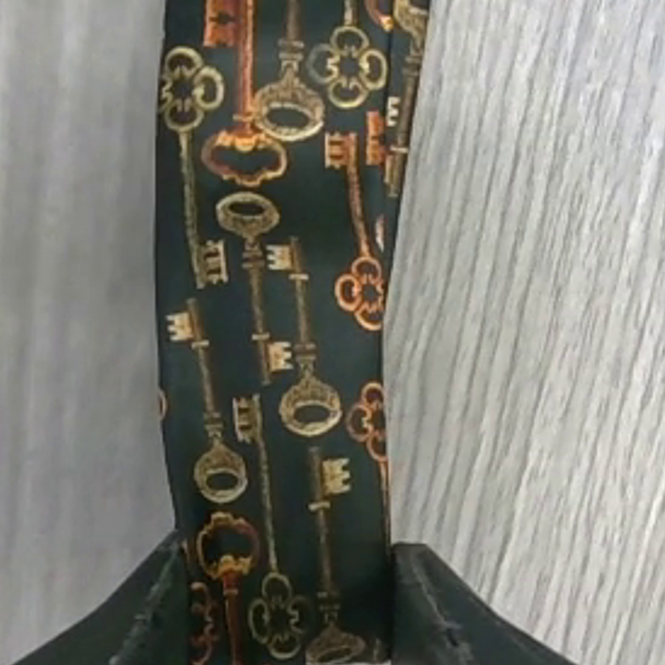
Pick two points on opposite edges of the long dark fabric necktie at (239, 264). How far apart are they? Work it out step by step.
True span: about 3.4 cm
Endpoints: (156, 258), (386, 275)
Span in pixels = sqrt((386 - 156)^2 + (275 - 258)^2) = 231 px
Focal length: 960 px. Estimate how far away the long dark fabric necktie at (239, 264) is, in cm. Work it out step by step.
Depth = focal length * true span / span in pixels = 960 * 3.4 / 231 = 14.1 cm
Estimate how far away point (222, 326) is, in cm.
14.0
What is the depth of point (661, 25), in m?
0.155
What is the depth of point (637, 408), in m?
0.174
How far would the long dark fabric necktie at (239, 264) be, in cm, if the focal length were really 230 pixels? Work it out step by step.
Depth = focal length * true span / span in pixels = 230 * 3.4 / 231 = 3.4 cm
